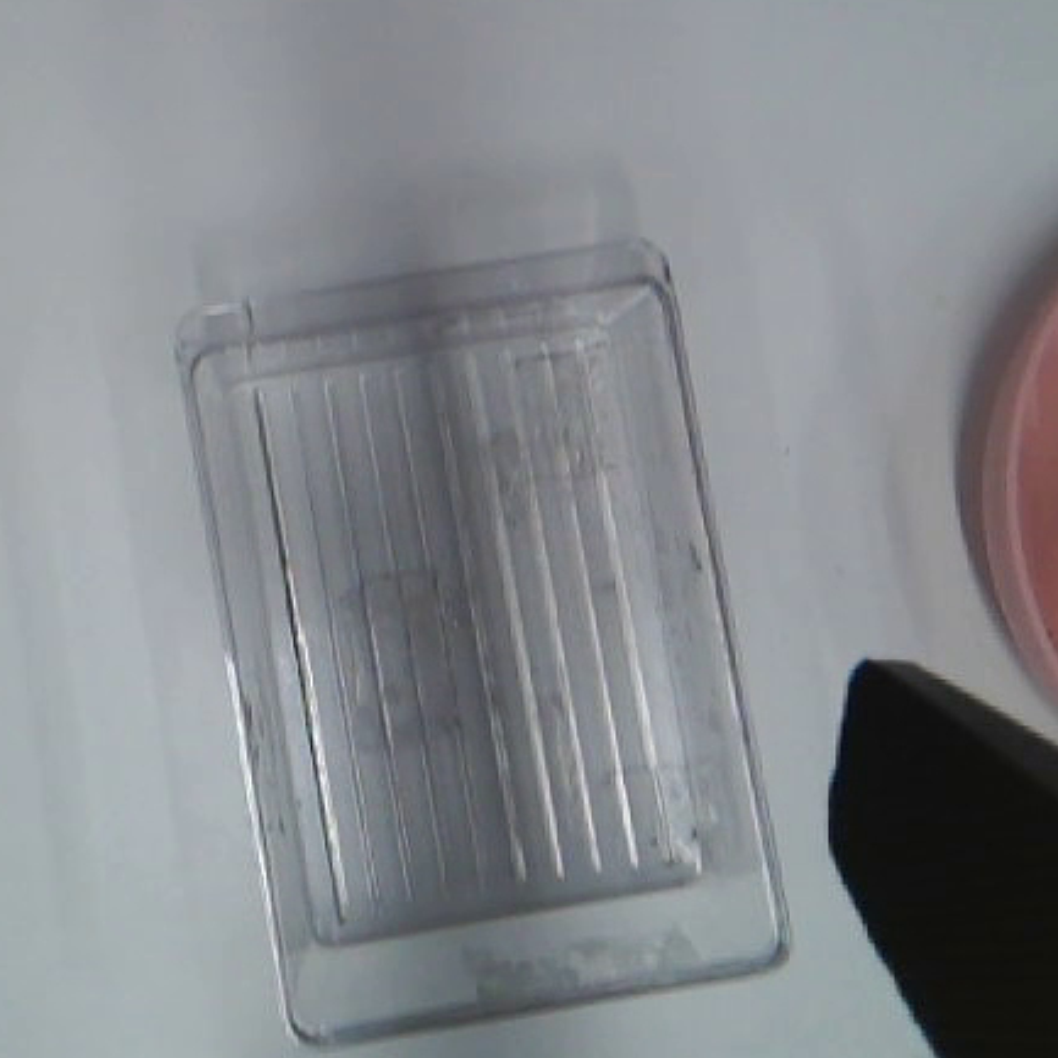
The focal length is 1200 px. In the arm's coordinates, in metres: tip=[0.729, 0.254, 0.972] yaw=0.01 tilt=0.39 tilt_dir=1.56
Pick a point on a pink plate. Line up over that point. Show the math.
Pink plate: at (1051, 423)
Going straight down, the gripper lands at: (329, 564)
Offset right in the image ≈ 0.213 m
Offset up in the image ≈ 0.045 m
Image right, in the arm's axes = (cos(yaw), sin(yaw)) = (cos(0.01), sin(0.01)) = (1.000, 0.010)
Image up, in the arm's axes = (-sin(yaw), cos(yaw)) = (-0.010, 1.000)
Move = offset right × image right + offset up × image up = 0.213 × (1.000, 0.010) + 0.045 × (-0.010, 1.000) = (0.213, 0.047) m
New position = tip + move = (0.729, 0.254) + (0.213, 0.047) = (0.942, 0.301) m
Length of the move = √(0.213² + 0.047²) = 0.218 m
Lined up to begin with (within 0.02 m)? 0.218 ≥ 0.02, so no
